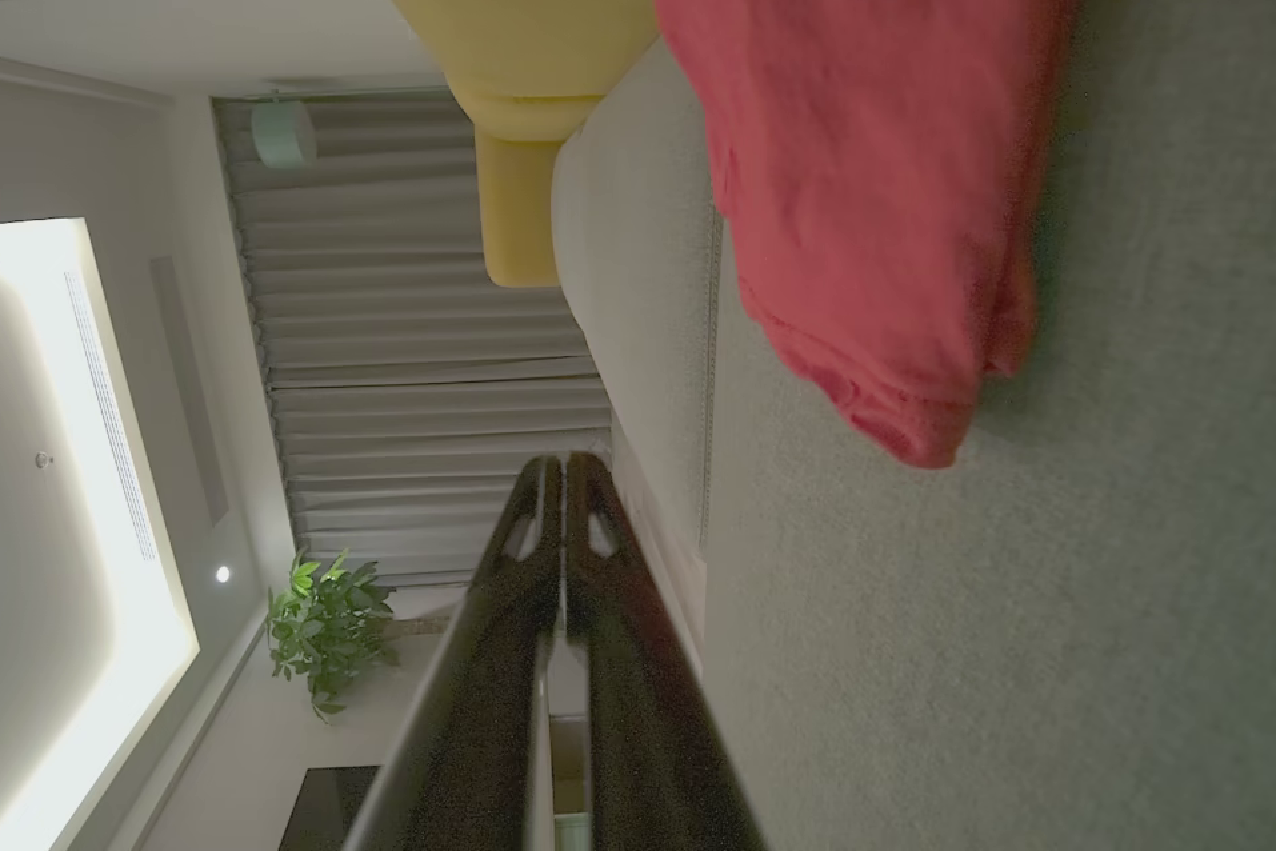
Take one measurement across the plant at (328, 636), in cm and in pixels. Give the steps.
Actual size ≈ 58.5 cm
Edges: (268, 643), (383, 630)
Apparent size = √((383 − 268)² + (643 − 630)²) = 116 px
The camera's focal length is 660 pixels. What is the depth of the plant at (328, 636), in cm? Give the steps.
Depth = focal length × actual size ÷ apparent size = 660 × 58.5 ÷ 116 = 332.8 cm
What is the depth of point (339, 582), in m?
3.535
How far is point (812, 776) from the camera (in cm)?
26.5
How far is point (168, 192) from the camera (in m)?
3.426
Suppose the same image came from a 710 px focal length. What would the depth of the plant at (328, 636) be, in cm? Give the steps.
Depth = focal length × actual size ÷ apparent size = 710 × 58.5 ÷ 116 = 358.1 cm
